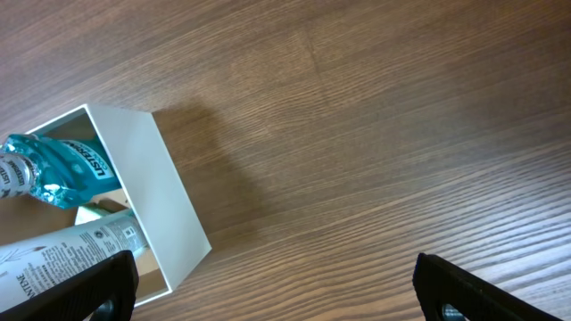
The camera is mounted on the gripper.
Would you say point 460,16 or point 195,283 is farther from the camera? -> Point 195,283
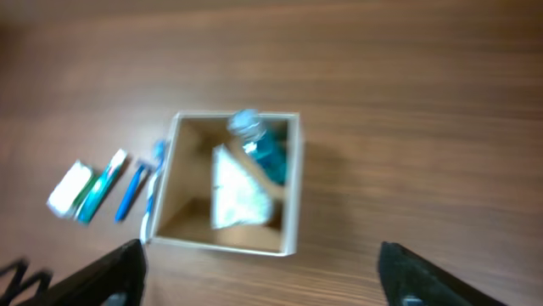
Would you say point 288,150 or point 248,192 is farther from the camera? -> Point 288,150
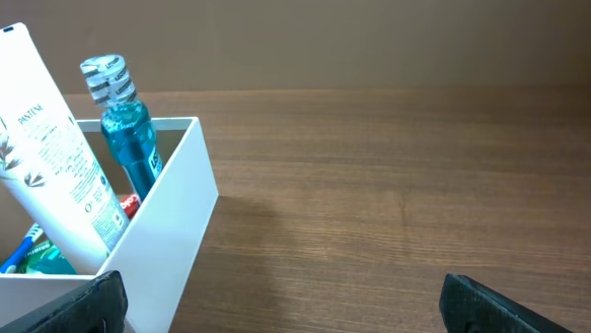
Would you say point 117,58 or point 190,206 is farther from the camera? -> Point 190,206
